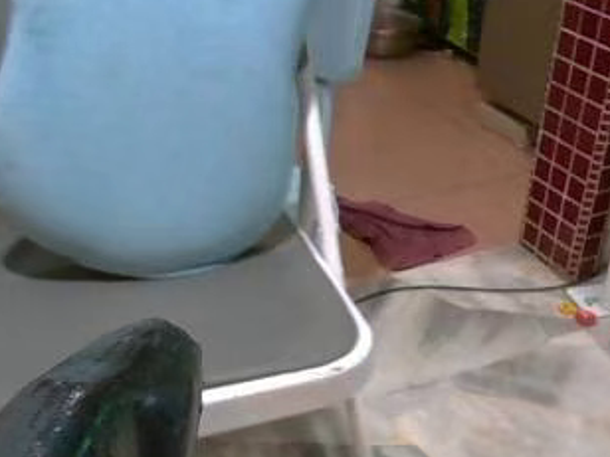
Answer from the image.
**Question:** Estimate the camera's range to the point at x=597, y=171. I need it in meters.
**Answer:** roughly 1.382 m

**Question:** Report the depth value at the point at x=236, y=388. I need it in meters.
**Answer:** roughly 0.717 m

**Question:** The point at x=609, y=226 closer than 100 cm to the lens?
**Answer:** no

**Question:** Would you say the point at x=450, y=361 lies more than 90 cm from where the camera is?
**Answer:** yes

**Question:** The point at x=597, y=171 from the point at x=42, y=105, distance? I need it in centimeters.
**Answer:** roughly 95.3 cm

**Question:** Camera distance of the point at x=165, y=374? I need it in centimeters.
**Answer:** roughly 8.8 cm

